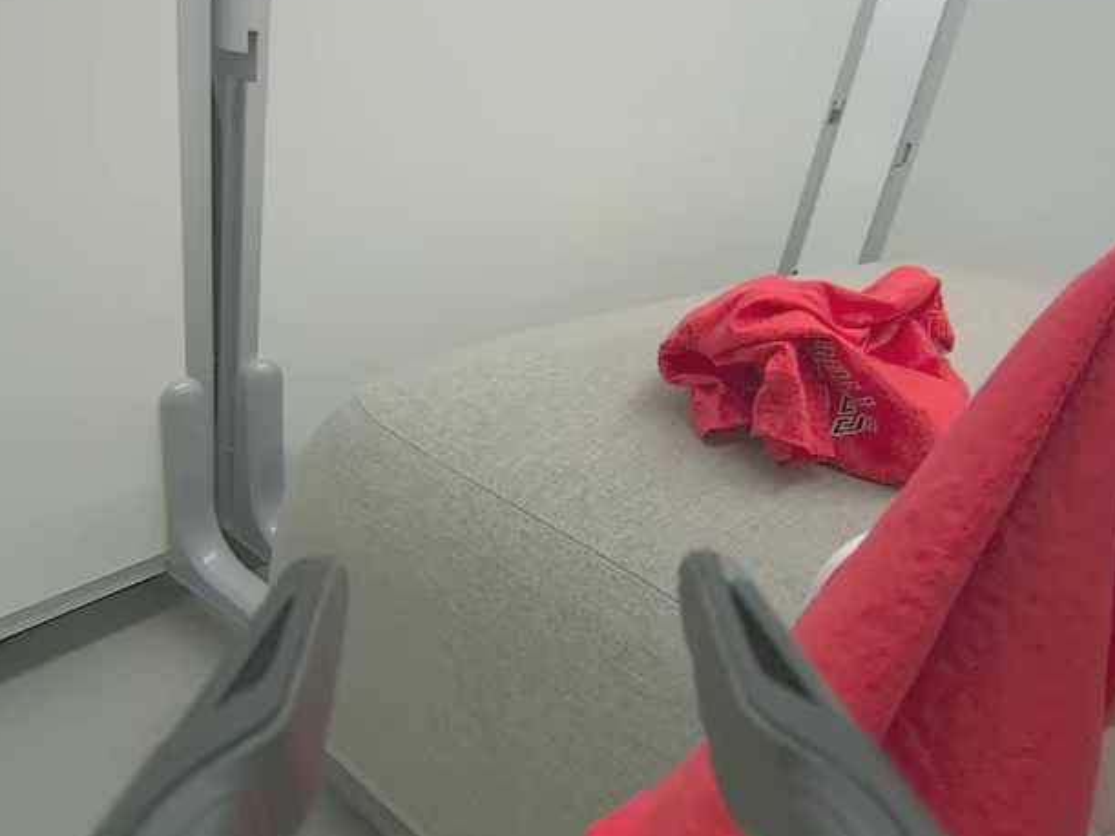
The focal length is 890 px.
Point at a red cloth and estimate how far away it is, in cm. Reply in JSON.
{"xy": [803, 362], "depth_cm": 42.7}
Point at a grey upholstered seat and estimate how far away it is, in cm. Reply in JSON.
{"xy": [511, 490], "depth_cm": 45.1}
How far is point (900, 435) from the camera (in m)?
0.43
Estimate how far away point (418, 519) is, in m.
0.47
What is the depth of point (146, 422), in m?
0.71
